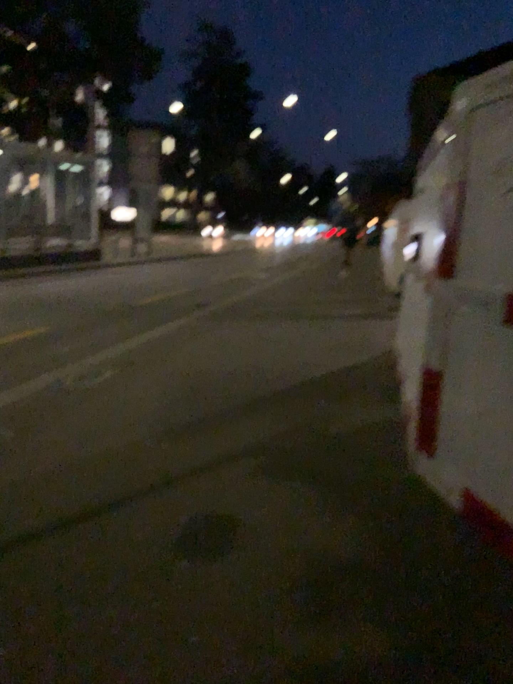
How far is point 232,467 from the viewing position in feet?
10.7

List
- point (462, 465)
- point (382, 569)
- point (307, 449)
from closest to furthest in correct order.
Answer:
point (382, 569) → point (462, 465) → point (307, 449)

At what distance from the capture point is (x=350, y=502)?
292cm

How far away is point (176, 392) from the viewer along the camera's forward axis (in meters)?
4.66

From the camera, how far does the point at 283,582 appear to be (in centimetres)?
222

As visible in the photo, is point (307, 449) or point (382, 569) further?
point (307, 449)

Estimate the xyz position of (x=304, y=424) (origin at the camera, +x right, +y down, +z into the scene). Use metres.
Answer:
(0.35, 0.64, 4.04)

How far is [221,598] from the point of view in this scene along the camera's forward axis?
211 cm

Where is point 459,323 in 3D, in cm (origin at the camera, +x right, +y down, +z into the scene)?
(105, -6, 294)

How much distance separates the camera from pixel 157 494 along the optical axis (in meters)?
2.89

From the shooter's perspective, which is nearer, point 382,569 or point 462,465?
point 382,569

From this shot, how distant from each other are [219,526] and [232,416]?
155 centimetres

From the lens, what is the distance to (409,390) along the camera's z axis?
14.4 ft

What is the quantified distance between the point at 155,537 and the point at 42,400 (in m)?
2.21

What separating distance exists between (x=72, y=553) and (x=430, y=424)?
2.03 metres

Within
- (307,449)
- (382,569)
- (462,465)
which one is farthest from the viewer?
(307,449)

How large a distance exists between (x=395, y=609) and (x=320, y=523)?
64cm

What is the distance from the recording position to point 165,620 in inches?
78.0

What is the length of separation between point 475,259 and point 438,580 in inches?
59.1

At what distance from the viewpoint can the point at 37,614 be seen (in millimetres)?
1976

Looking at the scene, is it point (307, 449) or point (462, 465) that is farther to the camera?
point (307, 449)

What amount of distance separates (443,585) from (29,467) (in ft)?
7.13

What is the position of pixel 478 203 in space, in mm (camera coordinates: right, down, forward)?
(1104, -651, 2846)
